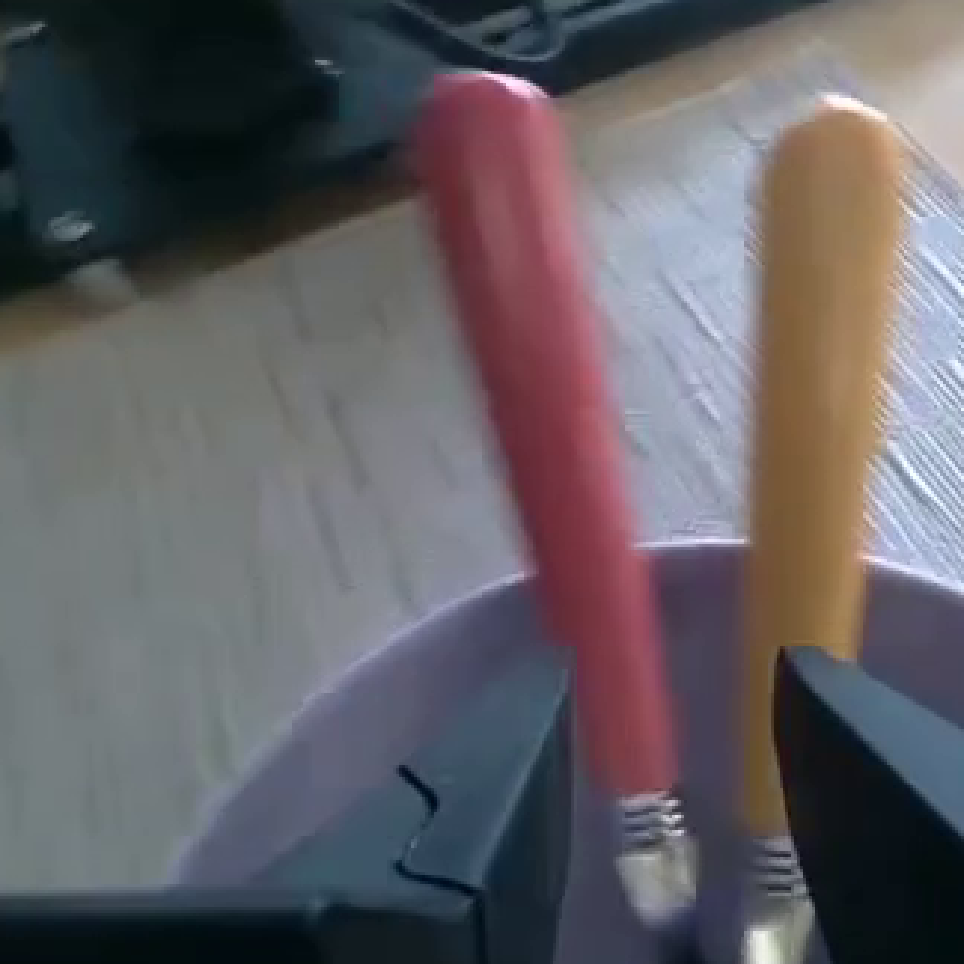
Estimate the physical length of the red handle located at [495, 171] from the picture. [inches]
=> ~3.7 inches
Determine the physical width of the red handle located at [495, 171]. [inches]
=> ~0.6 inches
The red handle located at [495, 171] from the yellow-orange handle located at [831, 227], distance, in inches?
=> ~1.6 inches
